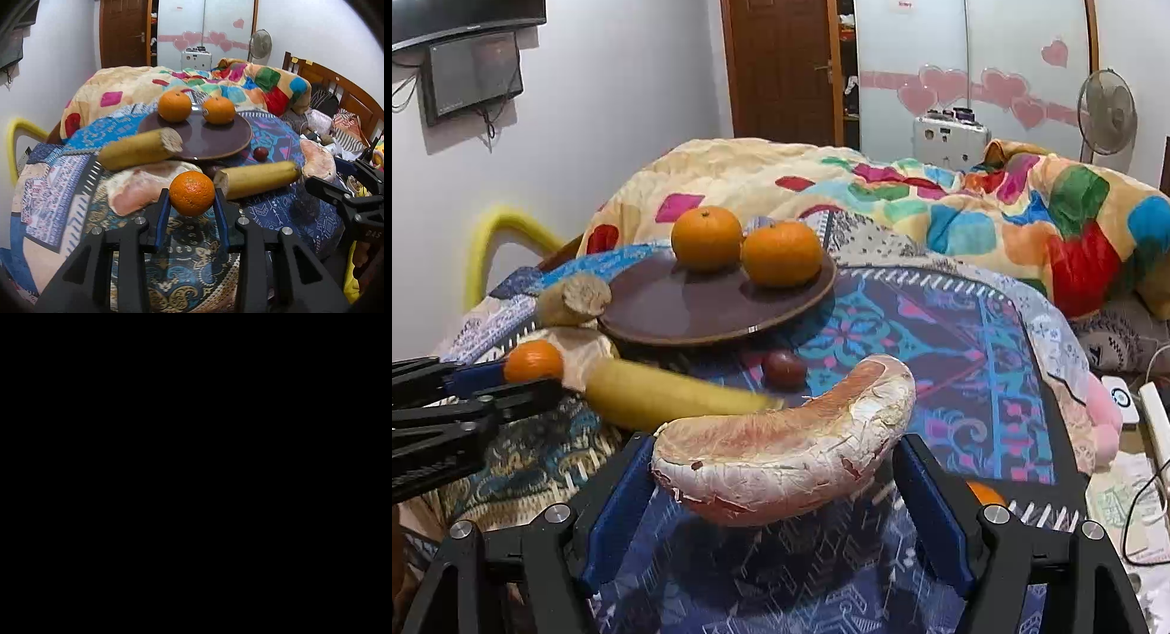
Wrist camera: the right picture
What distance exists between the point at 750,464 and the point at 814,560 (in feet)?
0.21

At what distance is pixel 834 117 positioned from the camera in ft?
6.02

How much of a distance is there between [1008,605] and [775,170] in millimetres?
828

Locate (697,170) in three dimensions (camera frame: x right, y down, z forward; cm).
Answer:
(-18.4, -32.7, 75.9)

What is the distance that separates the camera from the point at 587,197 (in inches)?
58.03

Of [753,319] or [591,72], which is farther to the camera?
[591,72]

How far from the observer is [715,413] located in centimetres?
15.0

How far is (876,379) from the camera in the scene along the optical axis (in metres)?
0.12

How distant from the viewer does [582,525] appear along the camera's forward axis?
0.206ft

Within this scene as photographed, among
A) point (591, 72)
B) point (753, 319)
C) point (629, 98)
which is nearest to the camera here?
point (753, 319)

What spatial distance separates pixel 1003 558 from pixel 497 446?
0.25 m

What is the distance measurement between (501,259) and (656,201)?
869 millimetres

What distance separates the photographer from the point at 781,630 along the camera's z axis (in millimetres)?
92

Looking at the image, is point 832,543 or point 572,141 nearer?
point 832,543

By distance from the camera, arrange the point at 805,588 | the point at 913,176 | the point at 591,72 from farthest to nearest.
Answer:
the point at 591,72
the point at 913,176
the point at 805,588

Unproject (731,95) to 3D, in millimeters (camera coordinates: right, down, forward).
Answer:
(-367, -1707, 2443)

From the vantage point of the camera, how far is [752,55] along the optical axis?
7.350 ft

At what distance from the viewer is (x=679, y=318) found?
0.885 feet

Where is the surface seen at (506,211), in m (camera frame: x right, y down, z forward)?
(-1.019, -0.420, 1.054)

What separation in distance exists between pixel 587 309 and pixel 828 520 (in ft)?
0.63

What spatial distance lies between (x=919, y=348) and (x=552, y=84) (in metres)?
1.71

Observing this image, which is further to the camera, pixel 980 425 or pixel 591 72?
pixel 591 72

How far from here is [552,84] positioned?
110.1 cm
